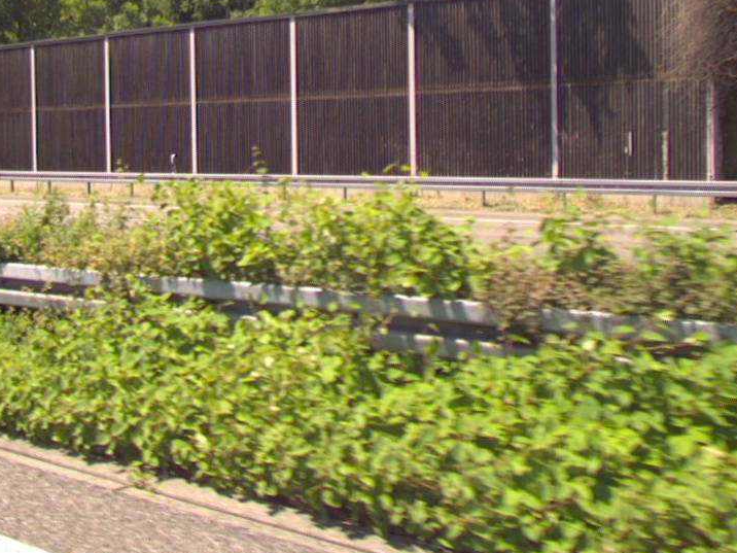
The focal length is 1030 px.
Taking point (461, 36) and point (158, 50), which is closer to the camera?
point (461, 36)

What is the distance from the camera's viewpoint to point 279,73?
99.6 feet

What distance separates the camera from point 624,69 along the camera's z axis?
2486 cm

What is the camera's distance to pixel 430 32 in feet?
90.7

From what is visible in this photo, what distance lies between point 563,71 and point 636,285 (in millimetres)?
21804

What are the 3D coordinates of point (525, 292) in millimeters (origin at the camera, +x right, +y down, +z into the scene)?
(703, 63, 4967)

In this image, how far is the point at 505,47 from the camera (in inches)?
1048

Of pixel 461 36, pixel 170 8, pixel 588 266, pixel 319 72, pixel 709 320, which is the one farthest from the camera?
pixel 170 8

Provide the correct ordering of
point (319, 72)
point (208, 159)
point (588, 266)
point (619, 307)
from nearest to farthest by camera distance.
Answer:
point (619, 307) → point (588, 266) → point (319, 72) → point (208, 159)

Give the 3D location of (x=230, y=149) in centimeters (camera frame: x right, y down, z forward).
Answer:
(-432, -382, 3166)

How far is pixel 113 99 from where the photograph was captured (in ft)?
112

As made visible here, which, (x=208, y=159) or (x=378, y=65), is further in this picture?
(x=208, y=159)

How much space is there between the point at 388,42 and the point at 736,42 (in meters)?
9.16

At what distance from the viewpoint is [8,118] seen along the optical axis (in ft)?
122

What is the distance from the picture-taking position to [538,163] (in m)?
26.6

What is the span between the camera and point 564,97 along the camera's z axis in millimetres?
25946

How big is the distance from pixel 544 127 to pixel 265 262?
70.2ft

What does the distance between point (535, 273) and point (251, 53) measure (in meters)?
26.8

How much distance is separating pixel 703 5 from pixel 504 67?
17.4 feet

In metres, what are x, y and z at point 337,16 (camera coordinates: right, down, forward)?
(-0.90, -7.21, 29.12)

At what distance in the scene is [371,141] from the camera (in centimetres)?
2899

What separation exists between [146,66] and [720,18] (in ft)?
59.4

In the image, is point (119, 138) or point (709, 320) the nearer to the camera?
point (709, 320)
